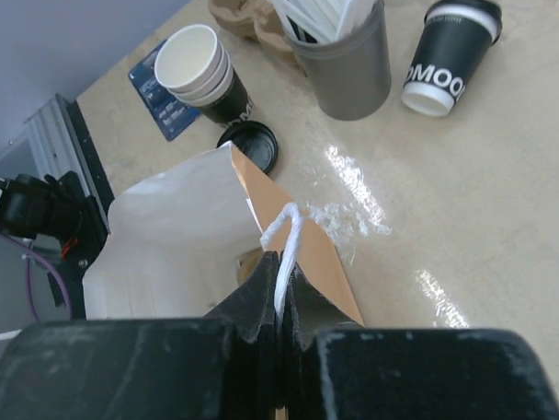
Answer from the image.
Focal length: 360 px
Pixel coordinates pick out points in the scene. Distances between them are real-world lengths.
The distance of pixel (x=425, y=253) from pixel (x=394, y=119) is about 18.3 centimetres.
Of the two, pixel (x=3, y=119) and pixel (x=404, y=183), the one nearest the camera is pixel (x=404, y=183).
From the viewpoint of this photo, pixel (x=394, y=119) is 48.3 centimetres away.
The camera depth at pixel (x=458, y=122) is 45.2 centimetres.
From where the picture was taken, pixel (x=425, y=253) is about 42.5 centimetres away.
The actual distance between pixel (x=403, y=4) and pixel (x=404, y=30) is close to 4.7 centimetres.
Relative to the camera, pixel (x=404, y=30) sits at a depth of 51.3 centimetres.
